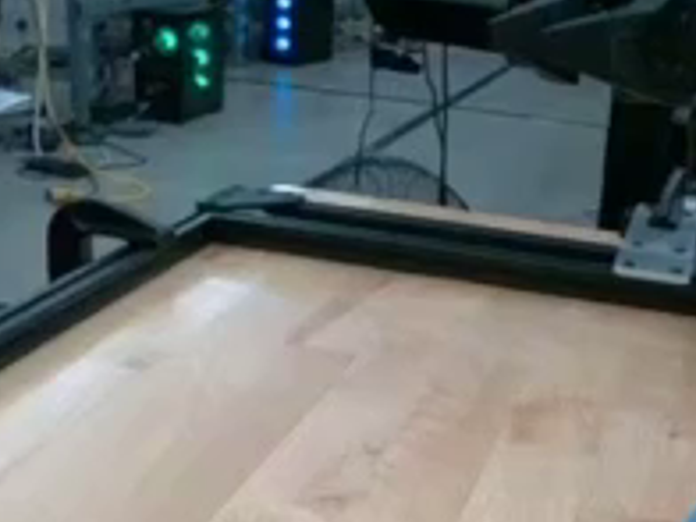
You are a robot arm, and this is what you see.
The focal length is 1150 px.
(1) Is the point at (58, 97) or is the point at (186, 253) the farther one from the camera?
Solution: The point at (58, 97)
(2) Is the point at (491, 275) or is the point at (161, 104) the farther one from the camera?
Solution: The point at (161, 104)
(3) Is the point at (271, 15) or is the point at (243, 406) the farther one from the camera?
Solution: The point at (271, 15)
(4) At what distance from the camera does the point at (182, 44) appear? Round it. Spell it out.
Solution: Four hundred forty-five centimetres
